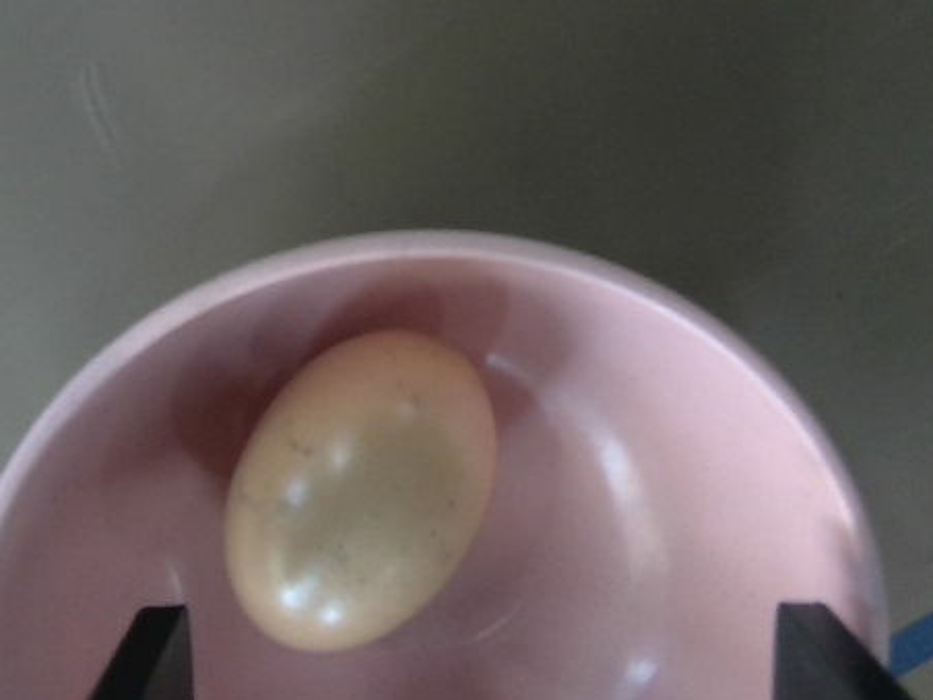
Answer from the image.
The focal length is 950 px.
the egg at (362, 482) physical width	42 millimeters
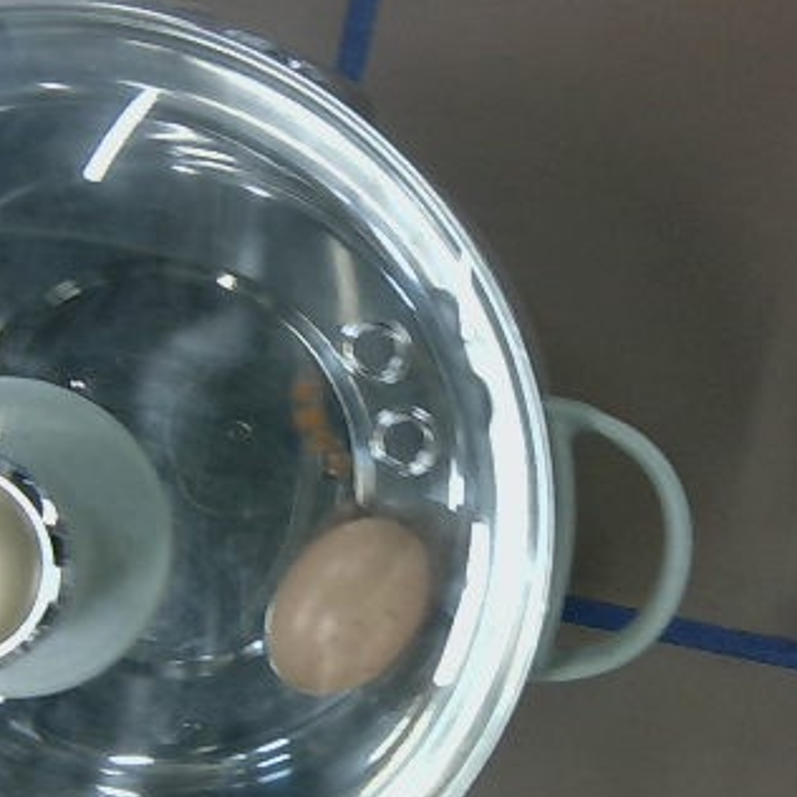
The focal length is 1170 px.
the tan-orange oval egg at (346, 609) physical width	56 millimeters
